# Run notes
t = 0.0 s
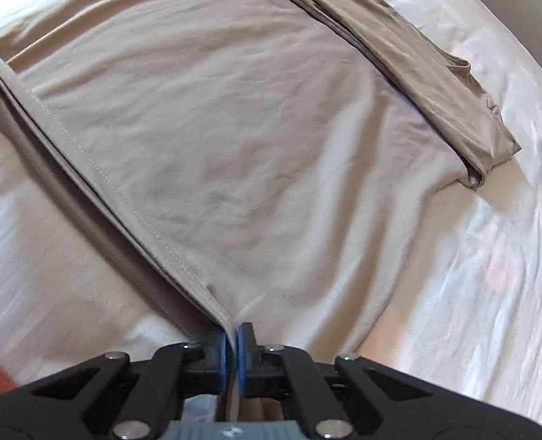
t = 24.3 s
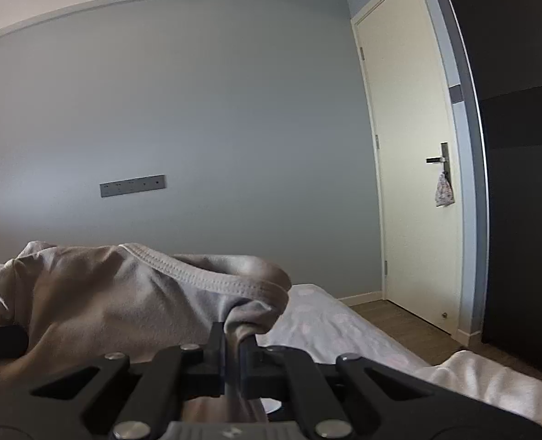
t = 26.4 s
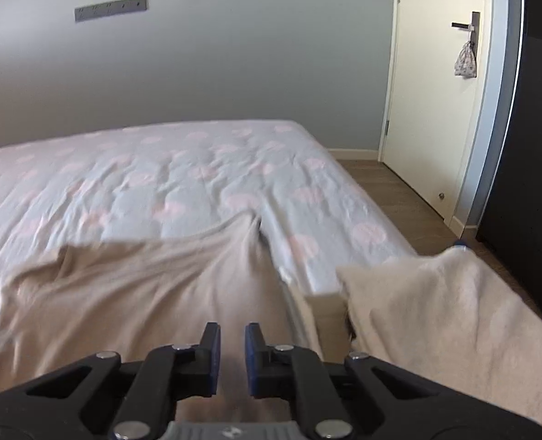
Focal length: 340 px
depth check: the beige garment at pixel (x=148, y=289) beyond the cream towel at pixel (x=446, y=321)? no
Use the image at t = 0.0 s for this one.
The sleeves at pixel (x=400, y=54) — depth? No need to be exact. Roughly 34 centimeters from the viewpoint.
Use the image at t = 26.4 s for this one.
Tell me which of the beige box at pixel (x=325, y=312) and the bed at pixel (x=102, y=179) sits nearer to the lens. The beige box is in front.
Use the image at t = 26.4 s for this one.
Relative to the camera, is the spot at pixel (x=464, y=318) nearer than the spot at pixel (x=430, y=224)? yes
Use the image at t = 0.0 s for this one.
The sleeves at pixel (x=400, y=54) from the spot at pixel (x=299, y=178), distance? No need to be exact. 24 centimeters
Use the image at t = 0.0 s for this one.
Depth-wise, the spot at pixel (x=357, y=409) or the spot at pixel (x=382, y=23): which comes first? the spot at pixel (x=357, y=409)
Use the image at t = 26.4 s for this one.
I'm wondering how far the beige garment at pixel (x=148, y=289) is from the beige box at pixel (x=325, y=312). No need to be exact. My estimate is 24 centimeters.
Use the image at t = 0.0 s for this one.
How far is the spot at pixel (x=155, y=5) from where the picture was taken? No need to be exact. About 25 centimeters from the camera.
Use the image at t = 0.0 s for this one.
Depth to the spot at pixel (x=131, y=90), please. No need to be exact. Roughly 21 centimeters.
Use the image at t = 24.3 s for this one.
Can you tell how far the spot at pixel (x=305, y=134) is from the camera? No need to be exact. Close to 232 centimeters.
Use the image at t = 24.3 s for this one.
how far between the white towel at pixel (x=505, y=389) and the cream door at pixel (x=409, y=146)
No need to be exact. roughly 187 centimeters
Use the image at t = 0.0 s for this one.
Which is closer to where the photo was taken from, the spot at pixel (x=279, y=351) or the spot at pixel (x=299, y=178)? The closer one is the spot at pixel (x=279, y=351).
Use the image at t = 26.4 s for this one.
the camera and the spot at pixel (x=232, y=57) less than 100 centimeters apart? no
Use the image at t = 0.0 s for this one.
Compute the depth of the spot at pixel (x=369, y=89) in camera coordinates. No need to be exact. Somewhere near 30 centimeters.
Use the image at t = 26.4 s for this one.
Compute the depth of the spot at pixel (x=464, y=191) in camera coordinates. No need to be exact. I'd say 151 centimeters.
